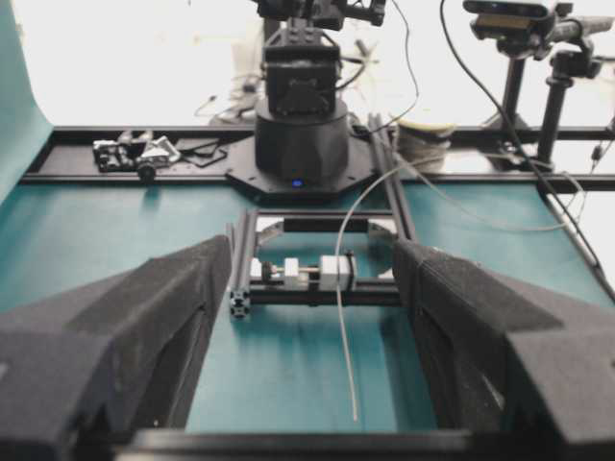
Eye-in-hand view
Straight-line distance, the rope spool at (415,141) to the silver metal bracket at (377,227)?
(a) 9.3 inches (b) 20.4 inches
(a) 9.3 inches
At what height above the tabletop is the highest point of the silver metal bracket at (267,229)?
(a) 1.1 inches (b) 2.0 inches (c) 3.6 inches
(a) 1.1 inches
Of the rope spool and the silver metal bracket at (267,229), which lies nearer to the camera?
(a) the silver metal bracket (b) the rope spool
(a) the silver metal bracket
